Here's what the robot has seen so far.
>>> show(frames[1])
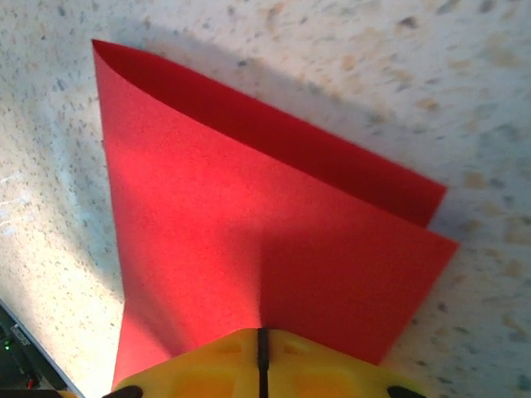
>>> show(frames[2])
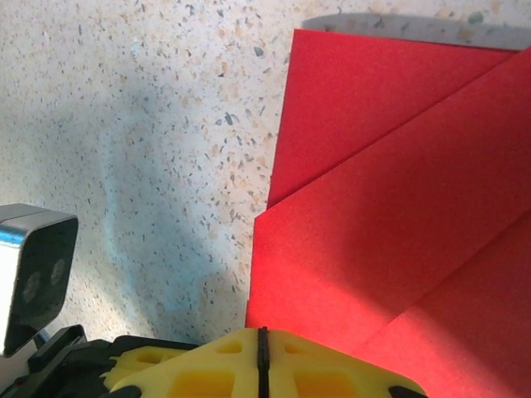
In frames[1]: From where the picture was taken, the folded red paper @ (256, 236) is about 8.3 cm away.
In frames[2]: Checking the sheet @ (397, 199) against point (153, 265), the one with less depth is the sheet @ (397, 199).
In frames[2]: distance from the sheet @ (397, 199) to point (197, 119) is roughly 9.0 cm
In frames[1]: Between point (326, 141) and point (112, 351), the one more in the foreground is point (326, 141).
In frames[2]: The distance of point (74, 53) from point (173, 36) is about 10.7 cm.
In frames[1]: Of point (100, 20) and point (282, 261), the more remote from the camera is point (100, 20).
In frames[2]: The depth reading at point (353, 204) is 10.1 cm.
